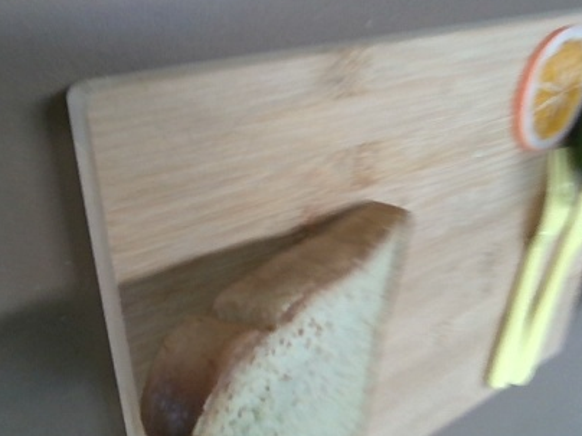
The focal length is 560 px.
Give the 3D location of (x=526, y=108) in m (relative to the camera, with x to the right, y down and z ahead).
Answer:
(0.109, -0.050, 0.280)

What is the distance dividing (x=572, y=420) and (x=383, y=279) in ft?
1.439

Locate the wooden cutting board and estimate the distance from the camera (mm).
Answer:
(238,137), 188 mm

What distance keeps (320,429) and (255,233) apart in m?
0.077

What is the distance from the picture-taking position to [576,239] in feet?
1.202

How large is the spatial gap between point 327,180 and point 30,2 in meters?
0.119

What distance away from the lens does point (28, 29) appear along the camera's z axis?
150 millimetres

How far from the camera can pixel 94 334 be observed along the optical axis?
0.192 metres

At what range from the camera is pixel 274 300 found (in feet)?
0.555

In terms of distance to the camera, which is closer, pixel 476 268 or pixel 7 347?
pixel 7 347

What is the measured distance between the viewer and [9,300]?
16.8cm

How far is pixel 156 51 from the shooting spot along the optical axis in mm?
175

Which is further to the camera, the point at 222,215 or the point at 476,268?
the point at 476,268

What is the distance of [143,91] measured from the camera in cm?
16.3

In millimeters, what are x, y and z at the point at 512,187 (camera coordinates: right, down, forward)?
(113, -15, 304)

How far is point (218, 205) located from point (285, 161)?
1.20 inches

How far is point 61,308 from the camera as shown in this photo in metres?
0.181

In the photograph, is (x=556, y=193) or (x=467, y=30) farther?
(x=556, y=193)
